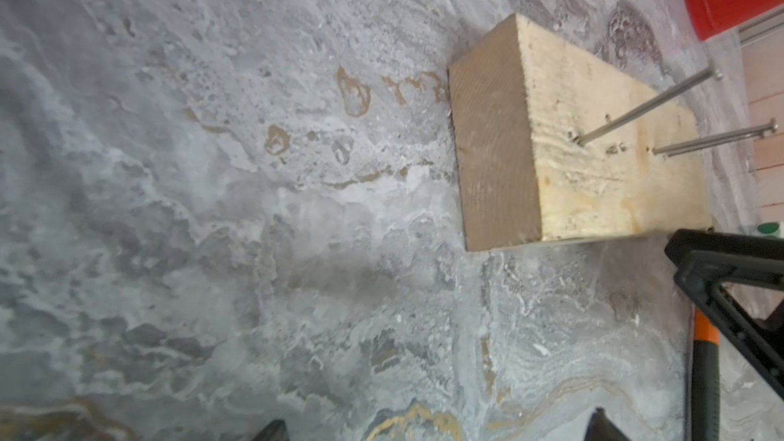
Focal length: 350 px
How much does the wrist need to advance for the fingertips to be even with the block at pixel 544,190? about 5.6 cm
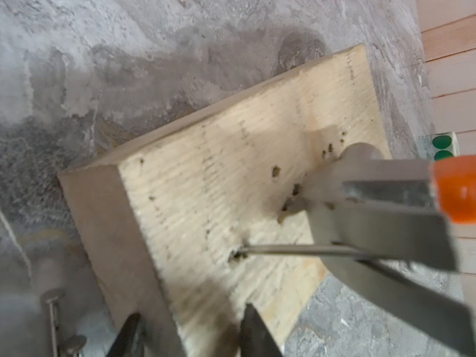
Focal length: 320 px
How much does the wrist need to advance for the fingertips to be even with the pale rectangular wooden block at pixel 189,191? about 1.1 cm
